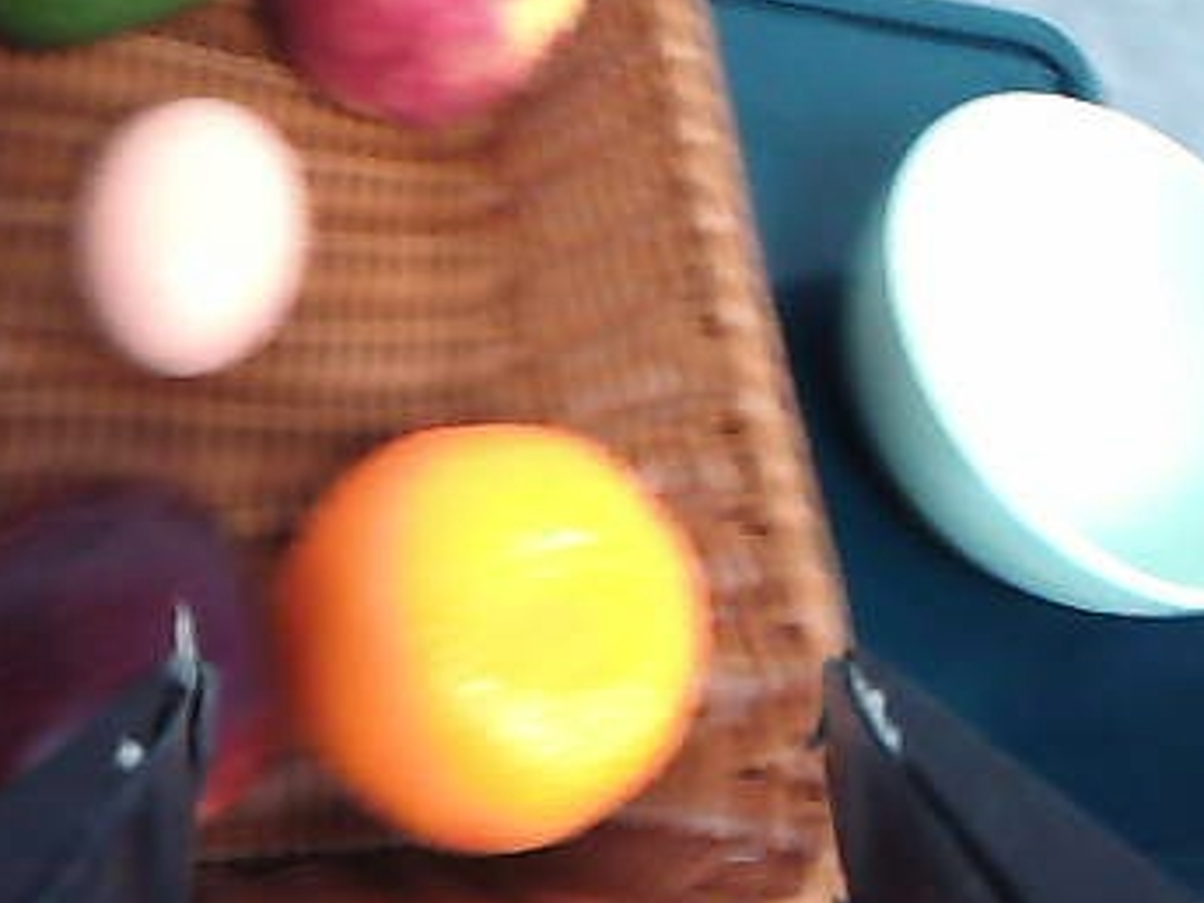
Is the measured width of the egg above 10 cm?
a) Yes
b) No
Answer: b) No
quick one: does the egg move right or left to get to the wicker basket at <551, 264>?
a) right
b) left
Answer: a) right
